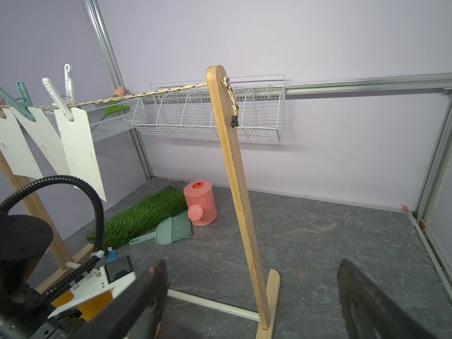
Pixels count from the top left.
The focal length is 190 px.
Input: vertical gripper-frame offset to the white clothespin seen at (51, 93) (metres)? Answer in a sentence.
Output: I'd say 0.044 metres up.
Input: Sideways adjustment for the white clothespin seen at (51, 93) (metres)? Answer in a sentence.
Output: It comes to 0.294 metres to the left.
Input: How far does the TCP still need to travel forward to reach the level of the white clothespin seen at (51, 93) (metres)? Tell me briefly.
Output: Roughly 0.230 metres.
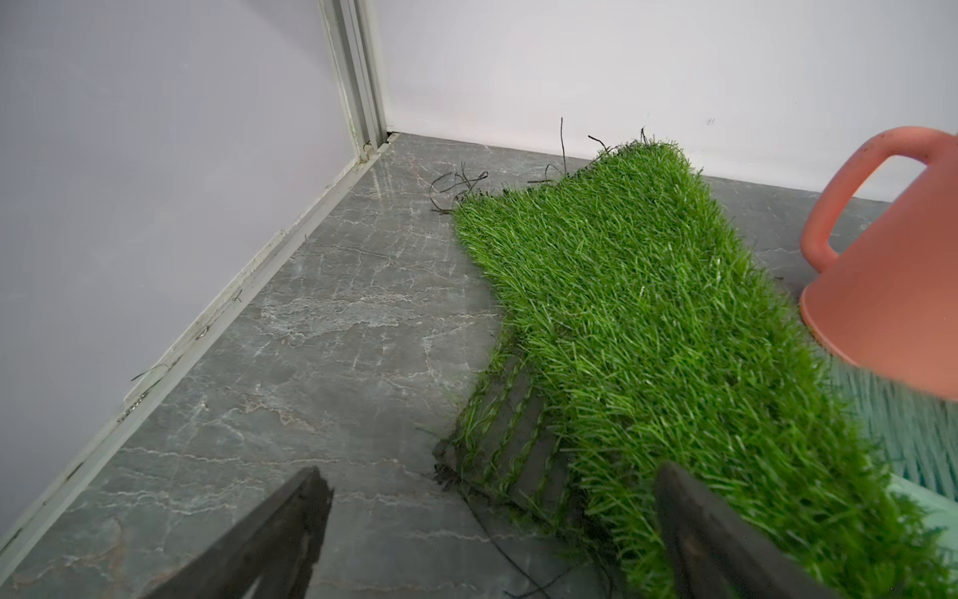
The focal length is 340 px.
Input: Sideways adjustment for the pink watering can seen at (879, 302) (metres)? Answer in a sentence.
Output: It comes to 0.224 metres to the right.
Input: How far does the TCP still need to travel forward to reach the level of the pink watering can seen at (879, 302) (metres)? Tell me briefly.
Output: Roughly 0.105 metres.
